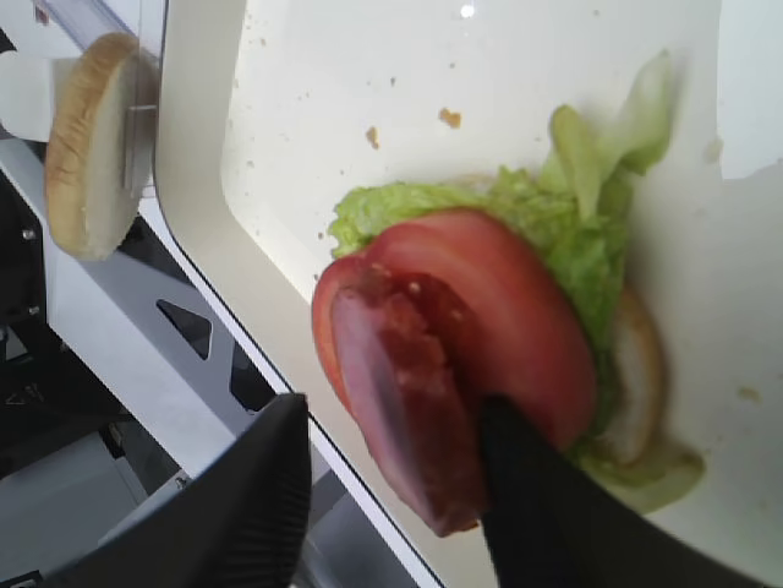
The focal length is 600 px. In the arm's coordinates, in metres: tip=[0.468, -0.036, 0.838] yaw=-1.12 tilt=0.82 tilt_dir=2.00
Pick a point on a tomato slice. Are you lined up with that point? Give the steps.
Tomato slice: pixel (514, 306)
Going straight down, the gripper lands at: (558, 346)
Error right in the image ~ 0.011 m (measured parallel to the ground, though from here the point appears left of the landing spot)
Error up in the image ~ 0.027 m
Image right, in the arm's axes = (cos(yaw), sin(yaw)) = (cos(-1.12), sin(-1.12)) = (0.436, -0.900)
Image up, in the arm's axes = (-sin(yaw), cos(yaw)) = (0.900, 0.436)
Move = error right * image right + error up * image up = 0.011 * (0.436, -0.900) + 0.027 * (0.900, 0.436) = (0.029, 0.002) m
New position = tip + move = (0.468, -0.036) + (0.029, 0.002) = (0.497, -0.034) m
Distance to move = sqrt(0.029**2 + 0.002**2) = 0.029 m
Lined up (within 0.02 m)? 0.029 >= 0.02, so no
